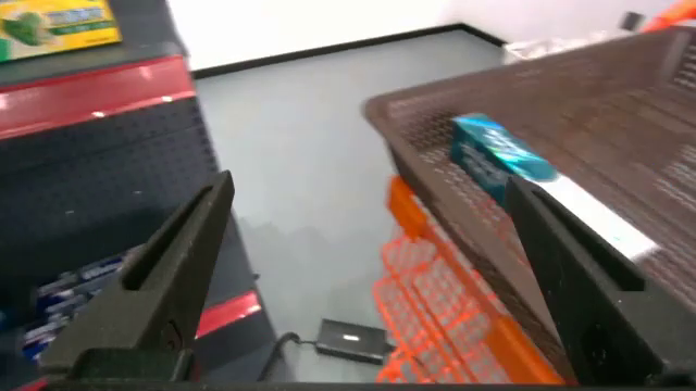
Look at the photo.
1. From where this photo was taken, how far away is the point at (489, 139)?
41.7 centimeters
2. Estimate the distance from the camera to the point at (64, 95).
34.4 centimeters
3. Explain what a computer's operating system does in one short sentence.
It manages the computer's hardware and lets other programs run on it.
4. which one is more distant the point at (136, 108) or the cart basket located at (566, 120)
the cart basket located at (566, 120)
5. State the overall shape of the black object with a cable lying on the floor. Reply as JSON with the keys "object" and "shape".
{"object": "black object with a cable", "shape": "rectangular box"}
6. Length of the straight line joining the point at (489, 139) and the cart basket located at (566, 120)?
16.3 centimeters
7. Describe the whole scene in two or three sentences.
A gripper's two dark fingers reach into view above a plain grey floor. On the right is a brown basket holding a teal and white package, with an orange wire basket below it, and on the left is a dark shelf unit with red strips along its edges. A small black box with a cable lies on the floor between them, and a white wall is in the background.
